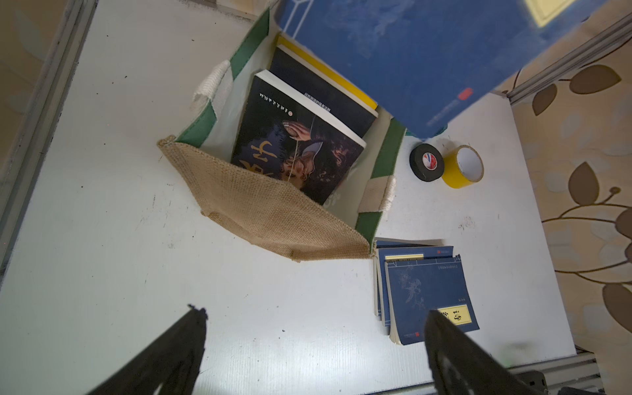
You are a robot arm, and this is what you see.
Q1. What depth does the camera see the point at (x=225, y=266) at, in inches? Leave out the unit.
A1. 14.2

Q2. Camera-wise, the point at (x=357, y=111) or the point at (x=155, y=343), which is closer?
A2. point at (x=155, y=343)

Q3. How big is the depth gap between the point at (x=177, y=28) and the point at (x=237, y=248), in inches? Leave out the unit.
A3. 2.7

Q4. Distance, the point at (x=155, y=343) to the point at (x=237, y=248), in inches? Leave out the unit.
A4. 12.3

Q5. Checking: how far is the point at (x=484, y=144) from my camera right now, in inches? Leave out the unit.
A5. 24.8

